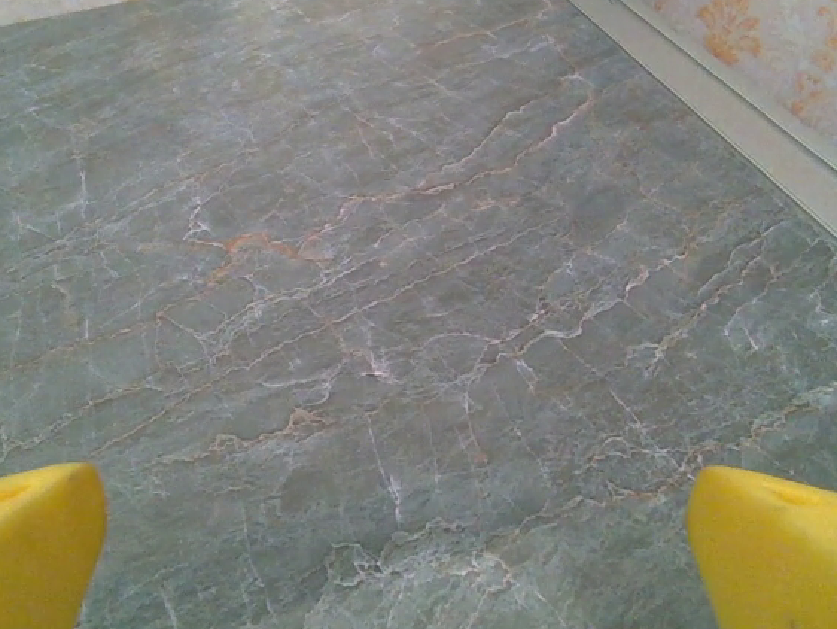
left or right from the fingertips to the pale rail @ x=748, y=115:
Right
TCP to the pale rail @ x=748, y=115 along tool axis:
219 millimeters
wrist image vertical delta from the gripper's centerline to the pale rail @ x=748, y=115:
Up 19 millimeters
